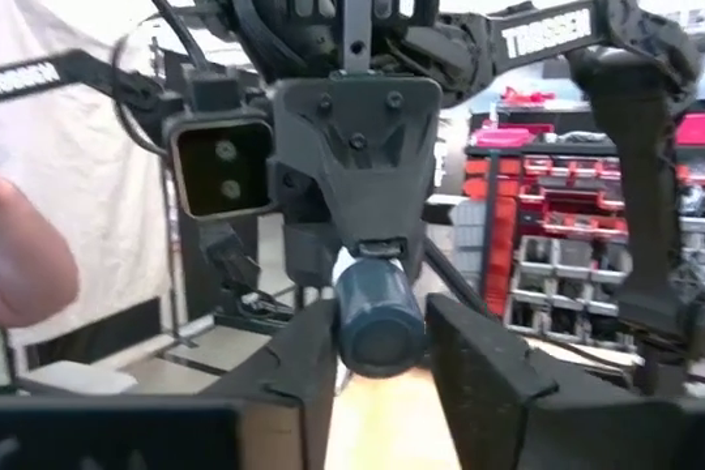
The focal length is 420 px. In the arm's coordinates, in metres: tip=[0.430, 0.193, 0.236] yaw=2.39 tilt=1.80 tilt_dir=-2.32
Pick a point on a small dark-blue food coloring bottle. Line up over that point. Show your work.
Small dark-blue food coloring bottle: pixel (377, 320)
Spot straight below the gripper: (384, 309)
Gap right in the image ≈ -0.002 m
Gap up in the image ≈ -0.014 m
Image right, in the arm's axes = (cos(yaw), sin(yaw)) = (cos(2.39), sin(2.39)) = (-0.731, 0.683)
Image up, in the arm's axes = (-sin(yaw), cos(yaw)) = (-0.683, -0.731)
Move = gap right × image right + gap up × image up = -0.002 × (-0.731, 0.683) + (-0.014) × (-0.683, -0.731) = (0.011, 0.009) m
New position = tip + move = (0.430, 0.193) + (0.011, 0.009) = (0.441, 0.202) m
Distance to move = √(0.011² + 0.009²) = 0.014 m
Lined up before the move (within 0.02 m)? 0.014 < 0.02, so yes
